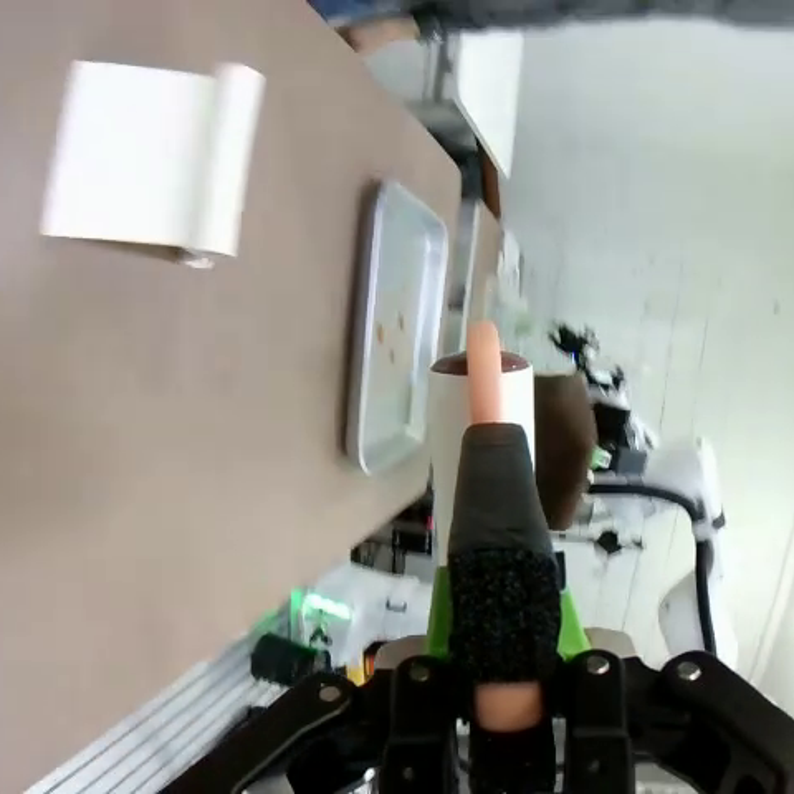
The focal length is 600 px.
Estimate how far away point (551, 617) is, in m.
0.11
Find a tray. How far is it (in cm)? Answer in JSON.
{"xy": [407, 239], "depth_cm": 83.2}
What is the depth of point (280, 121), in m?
0.47
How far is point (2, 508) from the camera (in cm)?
25.7
